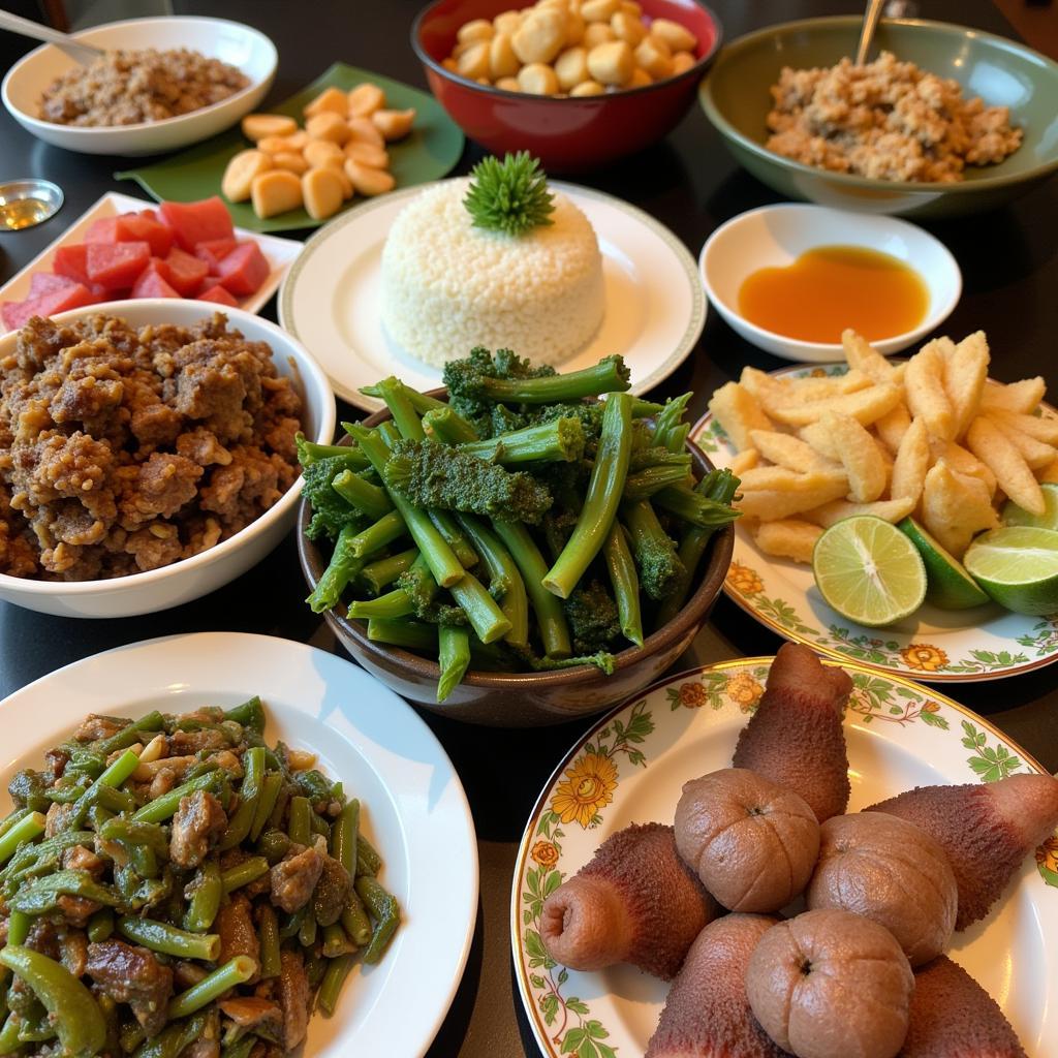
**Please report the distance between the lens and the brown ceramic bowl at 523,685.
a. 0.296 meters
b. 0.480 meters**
b

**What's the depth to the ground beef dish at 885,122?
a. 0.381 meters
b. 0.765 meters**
b

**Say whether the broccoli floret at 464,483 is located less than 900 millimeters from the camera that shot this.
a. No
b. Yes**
b

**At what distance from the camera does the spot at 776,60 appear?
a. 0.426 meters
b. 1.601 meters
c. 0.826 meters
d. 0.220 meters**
c

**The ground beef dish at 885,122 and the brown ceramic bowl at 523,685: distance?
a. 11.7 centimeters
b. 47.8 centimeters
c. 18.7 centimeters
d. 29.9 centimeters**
b

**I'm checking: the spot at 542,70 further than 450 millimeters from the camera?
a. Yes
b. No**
a

